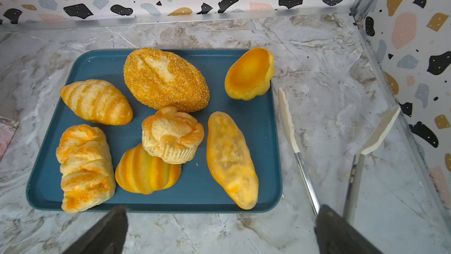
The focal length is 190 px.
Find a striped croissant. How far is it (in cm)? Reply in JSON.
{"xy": [95, 101], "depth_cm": 30.5}
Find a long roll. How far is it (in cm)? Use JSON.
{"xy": [231, 158], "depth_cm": 27.0}
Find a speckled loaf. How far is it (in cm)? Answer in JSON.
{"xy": [165, 79], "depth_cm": 30.6}
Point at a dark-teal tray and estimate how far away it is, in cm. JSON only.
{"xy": [266, 143], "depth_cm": 31.9}
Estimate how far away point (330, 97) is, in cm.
35.5
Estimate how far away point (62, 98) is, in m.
0.33
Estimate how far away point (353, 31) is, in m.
0.42
